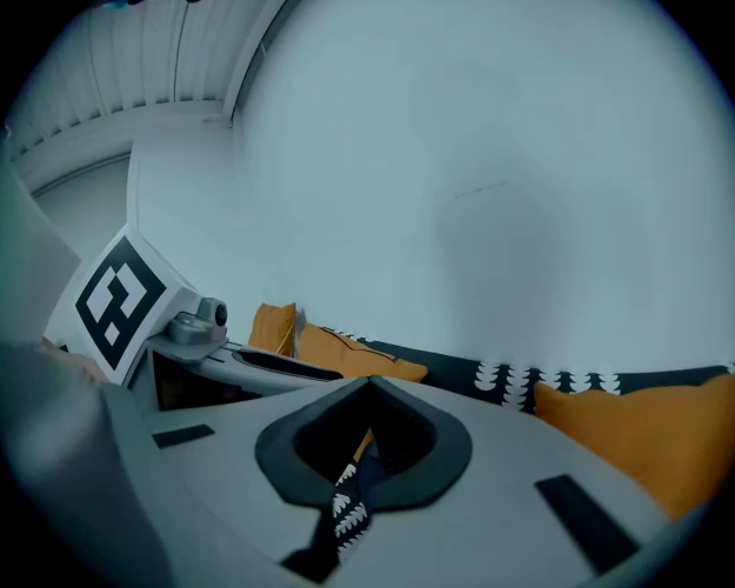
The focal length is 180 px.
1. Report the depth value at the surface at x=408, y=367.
about 346 millimetres
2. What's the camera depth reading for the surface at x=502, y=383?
about 301 millimetres
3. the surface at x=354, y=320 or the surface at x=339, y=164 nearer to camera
the surface at x=339, y=164
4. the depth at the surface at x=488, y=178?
about 259 millimetres
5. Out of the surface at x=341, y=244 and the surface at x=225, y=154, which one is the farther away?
the surface at x=225, y=154
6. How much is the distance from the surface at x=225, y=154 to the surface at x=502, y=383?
about 2402 millimetres
